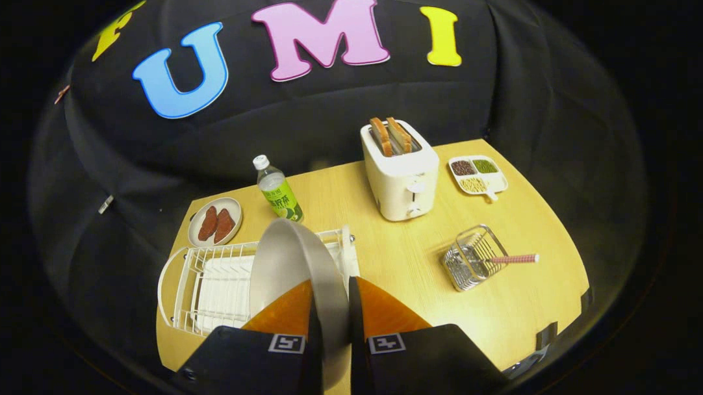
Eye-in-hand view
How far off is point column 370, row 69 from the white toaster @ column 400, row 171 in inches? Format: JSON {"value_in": 16.0}
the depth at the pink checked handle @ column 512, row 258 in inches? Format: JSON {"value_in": 9.6}
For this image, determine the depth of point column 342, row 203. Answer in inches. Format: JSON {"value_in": 20.9}
